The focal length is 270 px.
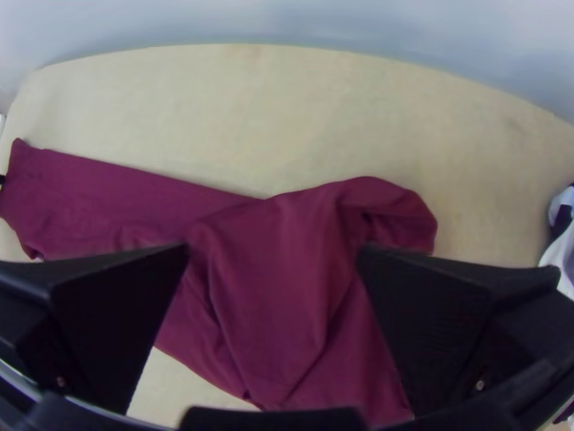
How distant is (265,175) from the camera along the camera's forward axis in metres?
0.23

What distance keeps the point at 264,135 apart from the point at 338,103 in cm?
7.4

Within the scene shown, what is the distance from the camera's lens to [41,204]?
26.1 cm

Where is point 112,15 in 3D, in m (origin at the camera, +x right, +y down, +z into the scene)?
(-0.240, -0.267, 0.242)

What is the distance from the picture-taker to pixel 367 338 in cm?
19.0

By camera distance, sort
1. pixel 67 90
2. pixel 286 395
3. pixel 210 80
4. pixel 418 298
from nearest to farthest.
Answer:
pixel 418 298
pixel 286 395
pixel 210 80
pixel 67 90

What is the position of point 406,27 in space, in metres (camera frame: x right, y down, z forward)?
(0.134, -0.197, 0.223)

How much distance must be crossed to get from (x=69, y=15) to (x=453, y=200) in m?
0.55

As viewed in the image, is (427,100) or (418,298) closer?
(418,298)

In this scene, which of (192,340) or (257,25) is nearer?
(192,340)

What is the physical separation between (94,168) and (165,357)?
22.1 centimetres

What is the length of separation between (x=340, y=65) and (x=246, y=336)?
25.7cm

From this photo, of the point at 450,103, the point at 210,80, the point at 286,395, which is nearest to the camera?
the point at 286,395

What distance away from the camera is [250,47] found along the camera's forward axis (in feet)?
0.84

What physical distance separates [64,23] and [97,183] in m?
0.30

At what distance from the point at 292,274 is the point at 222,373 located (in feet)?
0.34

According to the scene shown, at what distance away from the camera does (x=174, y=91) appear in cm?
25.9

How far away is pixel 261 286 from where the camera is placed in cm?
20.6

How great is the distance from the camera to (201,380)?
210mm

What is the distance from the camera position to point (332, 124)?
0.23m

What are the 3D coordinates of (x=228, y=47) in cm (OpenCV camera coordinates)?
(-6.5, -18.6, 26.0)

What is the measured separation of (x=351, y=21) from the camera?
236mm
